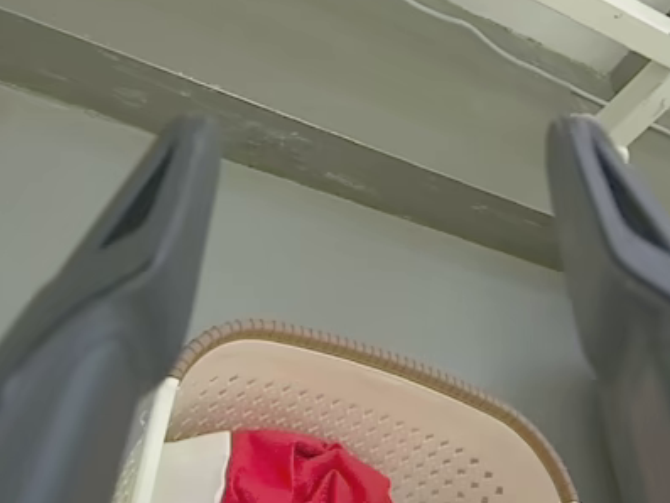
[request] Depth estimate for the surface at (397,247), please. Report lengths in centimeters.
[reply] Its depth is about 82.3 centimeters.
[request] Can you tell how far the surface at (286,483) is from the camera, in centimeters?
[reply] I'd say 52.0 centimeters.
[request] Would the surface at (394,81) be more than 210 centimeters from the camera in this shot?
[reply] no
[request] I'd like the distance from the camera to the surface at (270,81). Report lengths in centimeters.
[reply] That's 74.9 centimeters.
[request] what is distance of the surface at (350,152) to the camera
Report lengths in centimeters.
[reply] Its depth is about 77.2 centimeters.
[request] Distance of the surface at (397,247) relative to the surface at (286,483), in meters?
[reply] Close to 0.345 meters.
